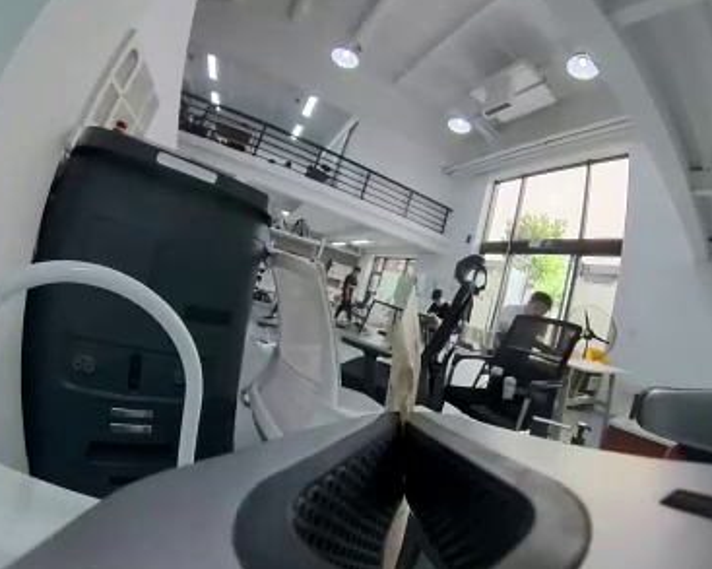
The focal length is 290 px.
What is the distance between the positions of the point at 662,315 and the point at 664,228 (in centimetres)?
128.7

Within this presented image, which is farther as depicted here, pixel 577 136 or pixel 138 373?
pixel 577 136

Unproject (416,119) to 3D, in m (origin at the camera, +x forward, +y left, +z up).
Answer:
(6.022, -1.294, 3.796)

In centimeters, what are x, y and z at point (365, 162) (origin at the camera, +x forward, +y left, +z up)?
(608.5, -16.5, 266.8)

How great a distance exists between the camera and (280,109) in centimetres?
547.5

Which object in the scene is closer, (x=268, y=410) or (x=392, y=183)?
(x=268, y=410)

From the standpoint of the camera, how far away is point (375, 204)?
609.8 cm

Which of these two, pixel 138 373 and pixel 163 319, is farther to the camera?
pixel 138 373

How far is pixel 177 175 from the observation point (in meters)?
0.532

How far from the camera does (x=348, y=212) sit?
5916 mm

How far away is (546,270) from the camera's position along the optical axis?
4672 millimetres

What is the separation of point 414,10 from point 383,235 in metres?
4.535

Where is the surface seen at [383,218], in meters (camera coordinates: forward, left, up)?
(6.200, -0.568, 1.430)

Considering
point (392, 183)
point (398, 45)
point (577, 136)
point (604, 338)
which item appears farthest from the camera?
point (392, 183)

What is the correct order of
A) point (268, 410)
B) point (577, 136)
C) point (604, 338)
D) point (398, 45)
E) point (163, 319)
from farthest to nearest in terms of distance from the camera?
point (398, 45) → point (577, 136) → point (604, 338) → point (268, 410) → point (163, 319)

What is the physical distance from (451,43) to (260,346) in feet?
18.257

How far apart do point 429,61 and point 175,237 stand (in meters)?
5.960

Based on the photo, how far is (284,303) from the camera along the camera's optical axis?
84.5cm

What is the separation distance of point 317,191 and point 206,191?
5303 millimetres

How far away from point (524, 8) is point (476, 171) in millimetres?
3673

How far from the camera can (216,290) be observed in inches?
26.26

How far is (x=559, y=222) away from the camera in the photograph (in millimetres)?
4542

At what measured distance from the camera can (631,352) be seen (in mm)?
2951
